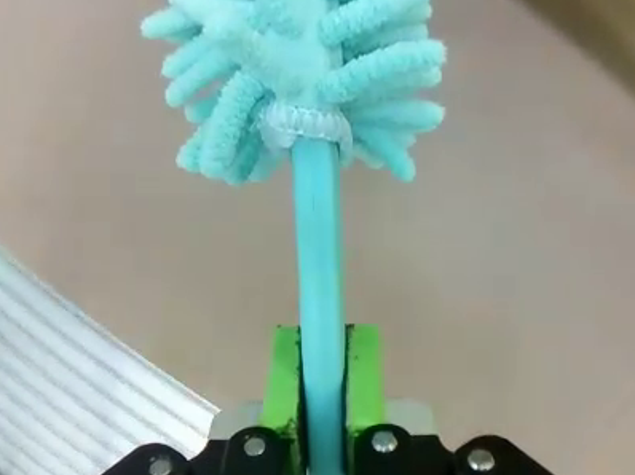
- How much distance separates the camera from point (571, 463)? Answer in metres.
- 0.475 metres.
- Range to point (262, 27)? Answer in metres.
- 0.107 metres.
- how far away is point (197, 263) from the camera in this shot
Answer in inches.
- 18.3 inches.
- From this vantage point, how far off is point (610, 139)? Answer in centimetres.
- 43.9 centimetres.
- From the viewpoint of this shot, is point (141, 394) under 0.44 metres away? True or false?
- False.
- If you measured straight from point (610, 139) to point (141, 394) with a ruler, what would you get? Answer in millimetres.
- 556 millimetres.
